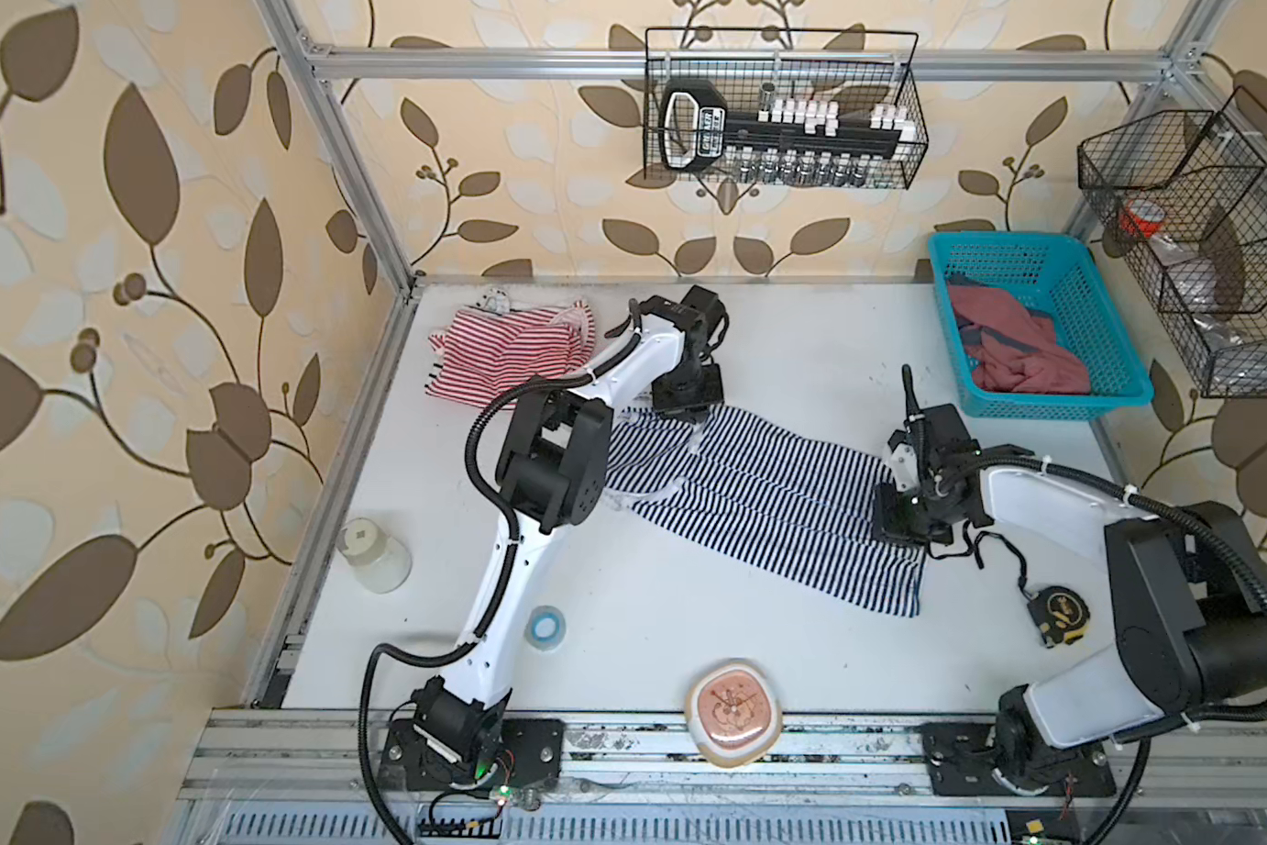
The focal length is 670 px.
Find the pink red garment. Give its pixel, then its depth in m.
(1000, 365), 1.058 m
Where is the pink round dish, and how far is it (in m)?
(734, 714), 0.761 m
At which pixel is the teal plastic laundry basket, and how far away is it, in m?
(1039, 331), 1.133 m
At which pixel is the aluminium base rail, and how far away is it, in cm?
(831, 785), 74.6 cm
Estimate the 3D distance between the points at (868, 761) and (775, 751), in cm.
10.8
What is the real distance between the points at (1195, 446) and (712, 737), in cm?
74.3
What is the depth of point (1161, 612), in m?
0.46
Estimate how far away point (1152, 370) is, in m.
1.01
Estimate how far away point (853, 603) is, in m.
0.86
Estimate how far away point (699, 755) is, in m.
0.75
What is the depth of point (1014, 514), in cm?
63.4
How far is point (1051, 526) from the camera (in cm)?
58.3
